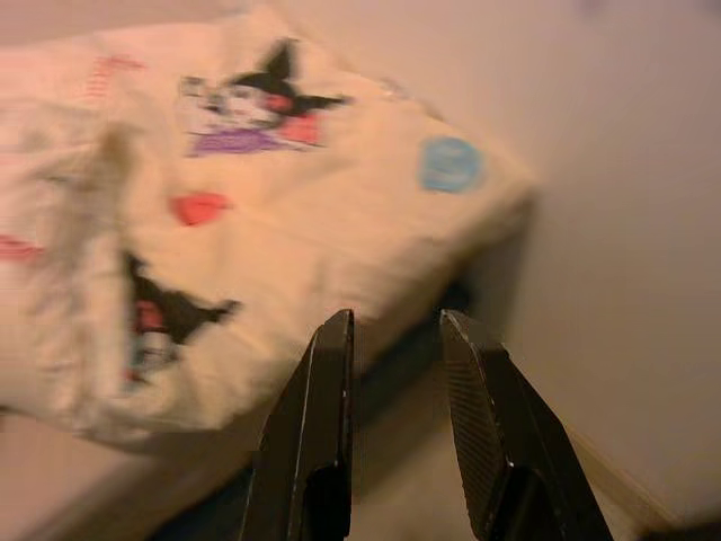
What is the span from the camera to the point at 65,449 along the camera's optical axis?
41.5 centimetres

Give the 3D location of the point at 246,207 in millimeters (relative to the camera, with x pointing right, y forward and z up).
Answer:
(-137, 558, 74)

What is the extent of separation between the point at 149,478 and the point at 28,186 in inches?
11.59

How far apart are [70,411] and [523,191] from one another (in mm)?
543

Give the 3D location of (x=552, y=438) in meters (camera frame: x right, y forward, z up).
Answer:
(0.030, 0.073, -0.027)

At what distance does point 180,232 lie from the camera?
0.52 meters

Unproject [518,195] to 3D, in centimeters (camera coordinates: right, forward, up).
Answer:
(20.5, 59.6, 9.5)

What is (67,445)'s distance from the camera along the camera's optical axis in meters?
0.42

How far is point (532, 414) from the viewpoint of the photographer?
7.6 cm

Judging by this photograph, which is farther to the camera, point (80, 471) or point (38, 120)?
point (38, 120)

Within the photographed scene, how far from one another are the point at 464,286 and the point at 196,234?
0.50m

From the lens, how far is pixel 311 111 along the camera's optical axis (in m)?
0.67

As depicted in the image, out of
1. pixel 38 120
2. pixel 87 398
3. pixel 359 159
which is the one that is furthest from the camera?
pixel 359 159

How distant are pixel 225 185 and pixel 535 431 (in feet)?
1.81

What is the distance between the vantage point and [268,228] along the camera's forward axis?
535mm

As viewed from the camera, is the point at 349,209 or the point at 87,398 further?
the point at 349,209

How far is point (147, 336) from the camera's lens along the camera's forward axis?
0.41 meters

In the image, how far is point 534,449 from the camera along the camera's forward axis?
0.07 meters

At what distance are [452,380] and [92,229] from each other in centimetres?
46.4

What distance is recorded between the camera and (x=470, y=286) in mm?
836

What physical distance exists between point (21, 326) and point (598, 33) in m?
0.59

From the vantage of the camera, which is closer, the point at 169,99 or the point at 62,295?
the point at 62,295

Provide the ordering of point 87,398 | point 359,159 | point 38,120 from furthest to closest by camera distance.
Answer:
point 359,159
point 38,120
point 87,398
